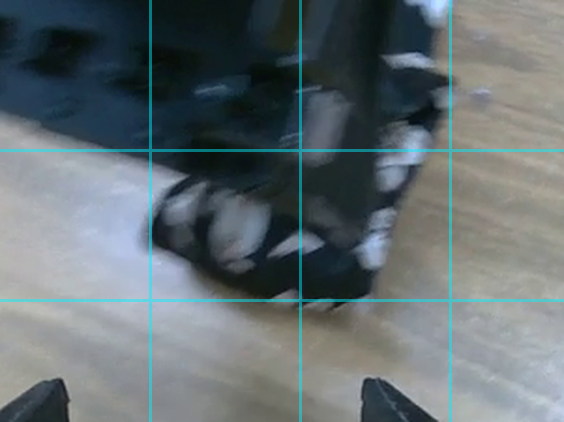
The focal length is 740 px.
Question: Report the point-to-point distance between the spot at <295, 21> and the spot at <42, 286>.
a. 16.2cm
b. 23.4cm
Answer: a

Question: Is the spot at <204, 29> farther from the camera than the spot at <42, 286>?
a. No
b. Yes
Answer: a

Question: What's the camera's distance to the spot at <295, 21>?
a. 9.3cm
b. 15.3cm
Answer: a

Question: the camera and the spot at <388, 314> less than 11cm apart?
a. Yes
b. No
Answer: b

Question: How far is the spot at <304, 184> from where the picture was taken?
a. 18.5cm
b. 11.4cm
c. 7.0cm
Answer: b

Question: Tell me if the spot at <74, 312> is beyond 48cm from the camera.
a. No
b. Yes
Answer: a

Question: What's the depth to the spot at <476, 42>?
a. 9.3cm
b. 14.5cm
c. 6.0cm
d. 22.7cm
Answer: d

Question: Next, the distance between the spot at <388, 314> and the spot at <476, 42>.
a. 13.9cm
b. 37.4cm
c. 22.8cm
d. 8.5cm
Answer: d

